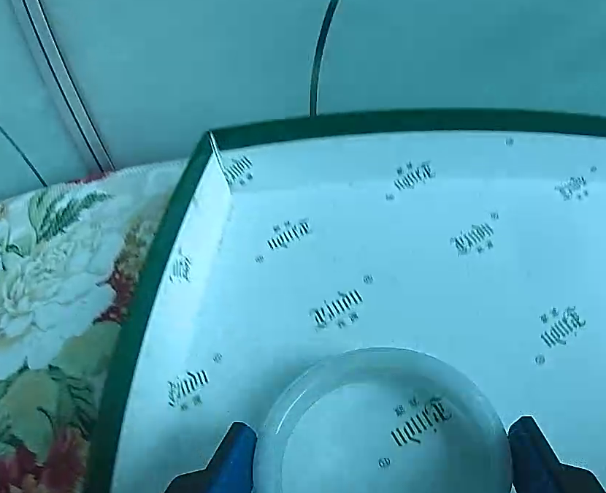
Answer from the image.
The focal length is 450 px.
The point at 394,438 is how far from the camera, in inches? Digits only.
4.7
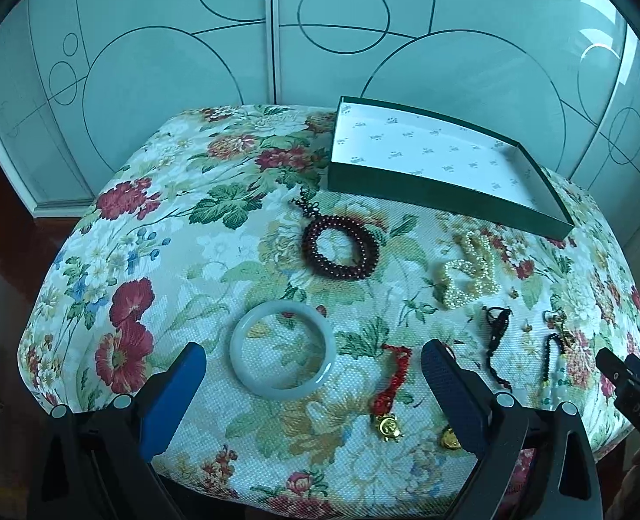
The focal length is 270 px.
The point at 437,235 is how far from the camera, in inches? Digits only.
9.5
